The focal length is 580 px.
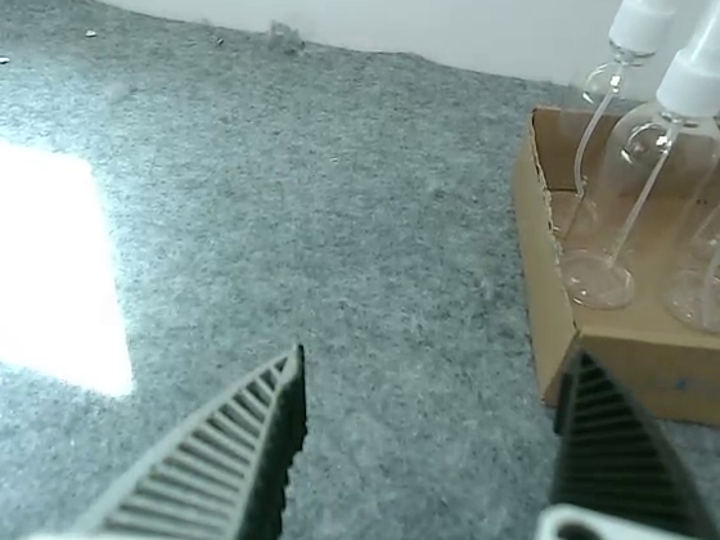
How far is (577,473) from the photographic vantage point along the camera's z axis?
91mm

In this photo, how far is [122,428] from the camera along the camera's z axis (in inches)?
9.21

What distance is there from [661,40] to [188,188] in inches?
9.91

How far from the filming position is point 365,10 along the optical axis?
0.45m

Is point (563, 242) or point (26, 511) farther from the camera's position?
point (563, 242)

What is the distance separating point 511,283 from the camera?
296 mm

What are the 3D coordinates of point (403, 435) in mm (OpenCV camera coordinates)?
(18, 67, 236)

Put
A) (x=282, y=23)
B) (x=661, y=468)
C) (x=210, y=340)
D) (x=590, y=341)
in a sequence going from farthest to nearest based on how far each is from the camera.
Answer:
(x=282, y=23) > (x=210, y=340) > (x=590, y=341) > (x=661, y=468)

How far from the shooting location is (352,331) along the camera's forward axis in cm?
27.1

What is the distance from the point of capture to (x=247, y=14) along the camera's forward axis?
18.73 inches

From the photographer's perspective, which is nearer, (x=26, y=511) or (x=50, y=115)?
(x=26, y=511)

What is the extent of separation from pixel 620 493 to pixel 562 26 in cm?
40.9

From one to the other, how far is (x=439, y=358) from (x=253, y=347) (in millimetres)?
84

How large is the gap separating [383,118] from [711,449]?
0.27 metres

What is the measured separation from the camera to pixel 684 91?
0.21 m

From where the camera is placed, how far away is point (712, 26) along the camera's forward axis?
0.645 feet

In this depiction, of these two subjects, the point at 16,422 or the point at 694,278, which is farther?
the point at 694,278

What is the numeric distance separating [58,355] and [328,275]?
0.13m

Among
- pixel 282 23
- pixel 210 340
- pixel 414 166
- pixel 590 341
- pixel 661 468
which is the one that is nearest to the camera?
pixel 661 468

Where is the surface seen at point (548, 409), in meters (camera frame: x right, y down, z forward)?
(0.080, 0.059, 0.246)

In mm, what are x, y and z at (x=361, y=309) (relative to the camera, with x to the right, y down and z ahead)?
(1, 19, 281)

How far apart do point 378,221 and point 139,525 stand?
0.848ft

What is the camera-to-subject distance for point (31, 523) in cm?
20.8
